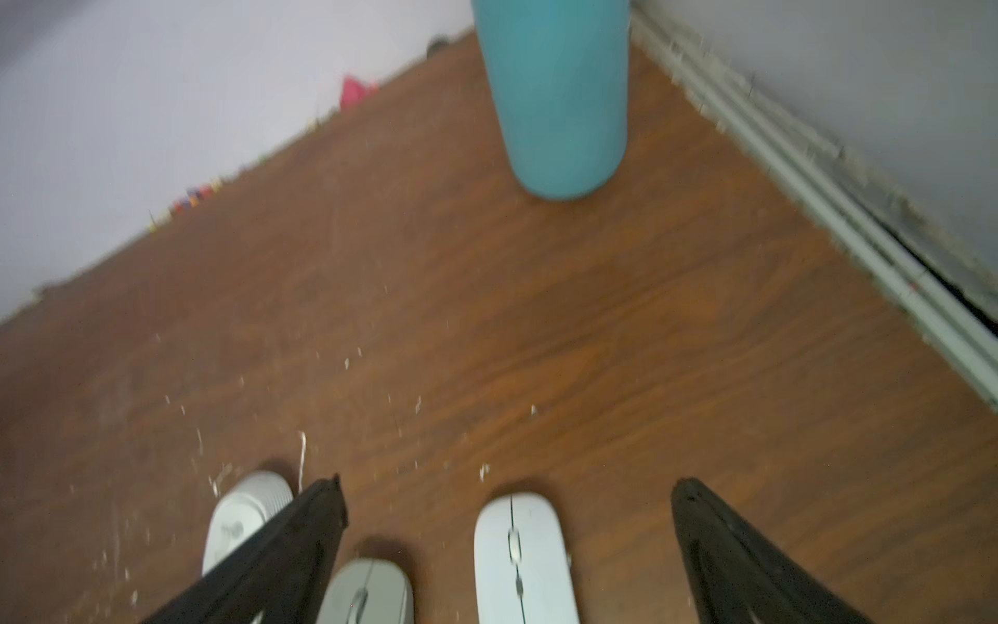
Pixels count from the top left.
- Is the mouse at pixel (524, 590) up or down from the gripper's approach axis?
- The gripper should go down.
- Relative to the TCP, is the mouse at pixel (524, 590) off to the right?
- Yep.
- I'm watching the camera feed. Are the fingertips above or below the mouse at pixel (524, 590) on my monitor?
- The fingertips appear above the mouse at pixel (524, 590) in the camera image.
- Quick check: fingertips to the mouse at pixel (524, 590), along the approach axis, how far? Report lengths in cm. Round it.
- 5 cm in the pointing direction.
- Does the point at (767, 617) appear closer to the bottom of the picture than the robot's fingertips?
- Yep.
